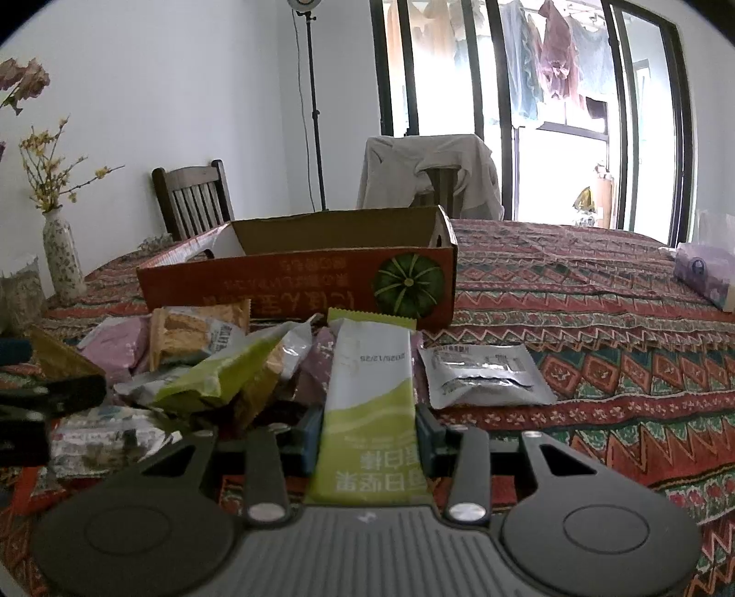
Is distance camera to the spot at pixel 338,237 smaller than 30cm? No
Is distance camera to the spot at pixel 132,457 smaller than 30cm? Yes
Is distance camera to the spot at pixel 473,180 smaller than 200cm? Yes
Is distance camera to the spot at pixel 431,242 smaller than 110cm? Yes
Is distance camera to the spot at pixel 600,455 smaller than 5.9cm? No
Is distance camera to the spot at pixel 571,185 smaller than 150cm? No
